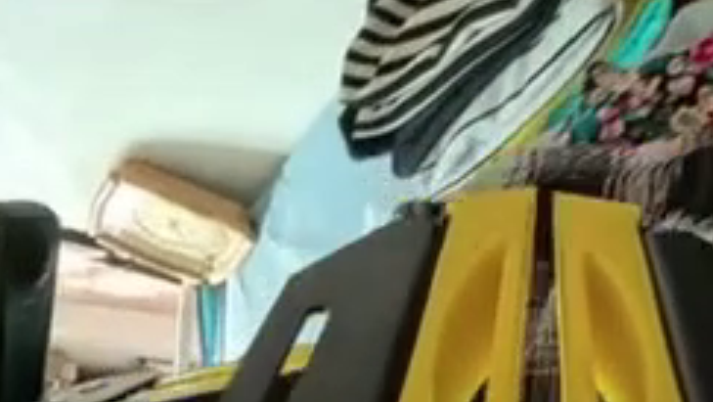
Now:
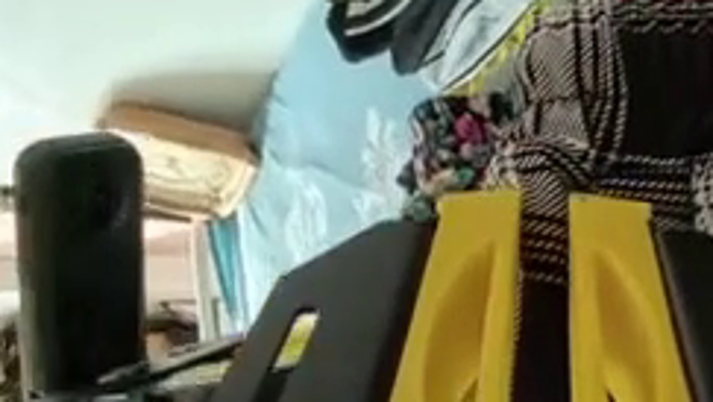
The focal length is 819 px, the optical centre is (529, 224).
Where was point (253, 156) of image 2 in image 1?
[251, 231]
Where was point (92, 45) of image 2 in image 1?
[117, 101]
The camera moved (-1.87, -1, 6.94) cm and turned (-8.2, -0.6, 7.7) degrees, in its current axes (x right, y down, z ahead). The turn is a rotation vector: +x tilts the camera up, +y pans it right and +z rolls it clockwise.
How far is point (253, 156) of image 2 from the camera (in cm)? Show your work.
Same point in image 1: (251, 231)
Lens distortion: too large to triangulate
Estimated depth ≈ 167.8 cm
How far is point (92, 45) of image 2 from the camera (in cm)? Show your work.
Same point in image 1: (117, 101)
Lens distortion: too large to triangulate
Estimated depth ≈ 130.0 cm
